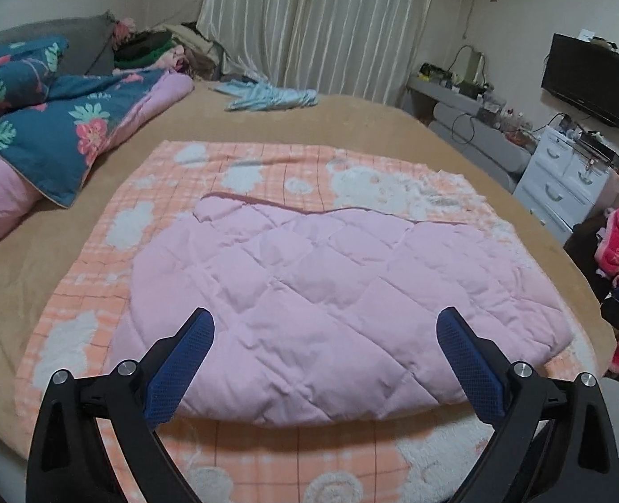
(1) Please tell me whether the point at x=105, y=189 or the point at x=305, y=100 is farther from the camera.
Solution: the point at x=305, y=100
(2) Work out how far the point at x=224, y=125 is from the camera's viewpoint.
Solution: 852 mm
(3) distance from camera to the point at x=379, y=96?
Solution: 2539 mm
(4) If you measured from the camera, would the point at x=391, y=72 or the point at x=88, y=253 be closer?
Solution: the point at x=88, y=253
(5) Taking depth into account, what's the distance between the point at x=224, y=125 and the point at x=105, y=189?
Solution: 496 mm
